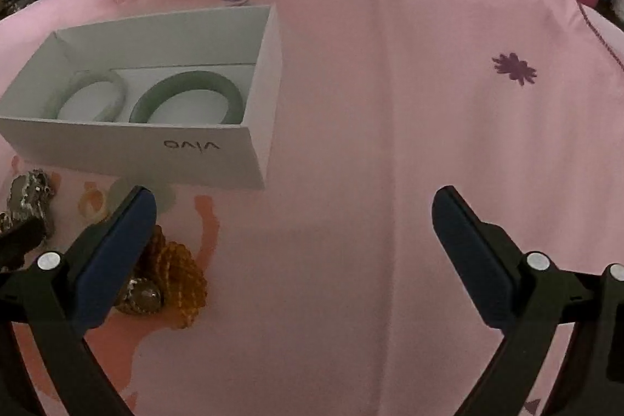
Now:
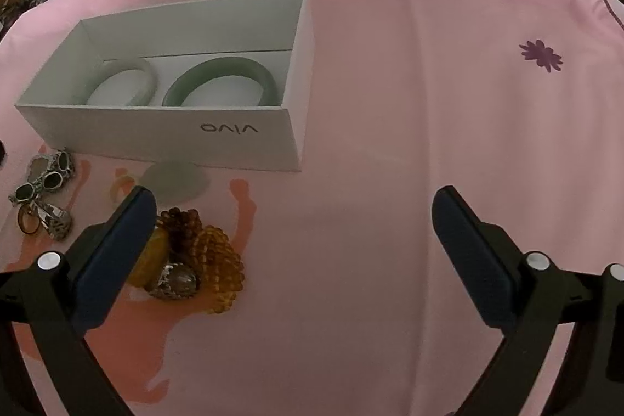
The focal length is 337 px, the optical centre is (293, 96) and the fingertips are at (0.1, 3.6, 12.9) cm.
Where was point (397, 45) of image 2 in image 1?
[365, 59]
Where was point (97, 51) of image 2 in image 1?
[69, 62]
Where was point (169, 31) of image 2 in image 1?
[139, 44]
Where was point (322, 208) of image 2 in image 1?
[285, 226]
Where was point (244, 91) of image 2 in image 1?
[211, 106]
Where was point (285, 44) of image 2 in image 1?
[252, 58]
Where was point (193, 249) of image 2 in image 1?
[156, 266]
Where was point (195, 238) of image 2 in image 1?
[158, 254]
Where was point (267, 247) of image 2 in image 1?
[230, 264]
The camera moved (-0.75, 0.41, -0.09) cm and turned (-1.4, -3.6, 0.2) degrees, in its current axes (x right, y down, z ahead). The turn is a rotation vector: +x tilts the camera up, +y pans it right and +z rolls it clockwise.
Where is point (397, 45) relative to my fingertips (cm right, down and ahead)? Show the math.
Same point in image 1: (365, 59)
Lens distortion: small
With the camera's turn undone = (365, 59) rotated by (1.4, 3.6, -0.2) degrees = (388, 50)
Disparity in x = 388 − 397 = -9 px, too small to triangulate
Estimated depth ≈ 21.3 cm
Right of the camera ≈ 6.8 cm
Down from the camera ≈ -3.4 cm
From the fingertips = (right, down, depth) − fingertips = (6.8, -3.4, 21.3) − (0.1, 3.6, 12.9) = (6.7, -7.0, 8.4) cm
Between the fingers? no
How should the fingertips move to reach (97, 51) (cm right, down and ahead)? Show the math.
Same point in image 1: (69, 62)
Lens distortion: too large to triangulate
Estimated depth ≈ 24.5 cm
Right of the camera ≈ -16.3 cm
Down from the camera ≈ -3.7 cm
From the fingertips = (right, down, depth) − fingertips = (-16.3, -3.7, 24.5) − (0.1, 3.6, 12.9) = (-16.4, -7.3, 11.6) cm
Between the fingers? no
